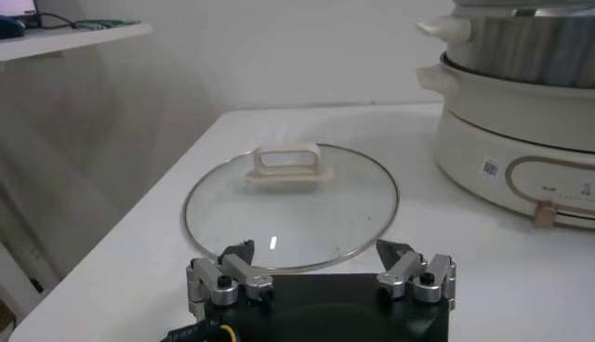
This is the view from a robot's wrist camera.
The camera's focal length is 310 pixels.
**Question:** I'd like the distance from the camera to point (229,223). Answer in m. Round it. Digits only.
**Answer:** 0.37

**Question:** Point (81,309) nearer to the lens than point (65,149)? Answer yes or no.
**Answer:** Yes

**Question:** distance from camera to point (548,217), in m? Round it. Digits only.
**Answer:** 0.31

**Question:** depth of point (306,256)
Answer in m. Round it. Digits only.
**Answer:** 0.32

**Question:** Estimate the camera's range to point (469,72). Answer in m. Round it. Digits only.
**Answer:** 0.33

